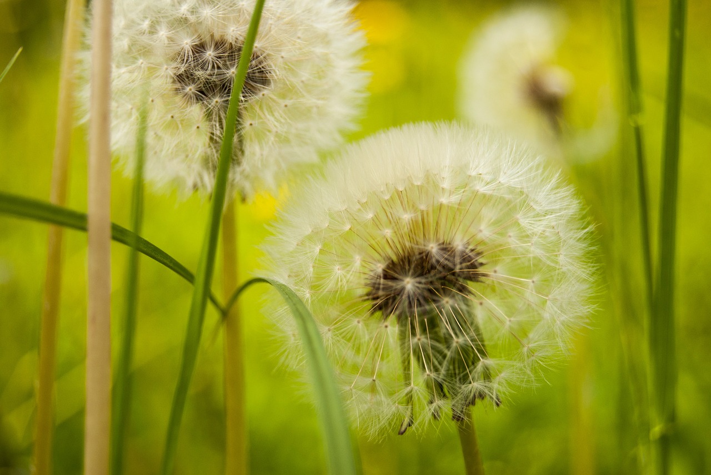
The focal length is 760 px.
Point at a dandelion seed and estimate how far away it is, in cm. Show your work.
Location: (436, 269)
Opposite edges: (276, 312), (589, 246)
Size in the image = √((589 - 276)² + (312 - 246)²) = 320 px
True size ≈ 4.3 cm
Depth = focal length × true size / size in the image = 760 × 4.3 / 320 = 10.2 cm
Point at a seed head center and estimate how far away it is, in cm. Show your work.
Location: (422, 279)
Opposite edges: (367, 297), (480, 254)
Size in the image = √((480 - 367)² + (297 - 254)²) = 121 px
True size ≈ 1.6 cm
Depth = focal length × true size / size in the image = 760 × 1.6 / 121 = 10.0 cm
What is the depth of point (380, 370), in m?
0.102
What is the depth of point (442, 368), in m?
0.097
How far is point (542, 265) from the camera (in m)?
0.105
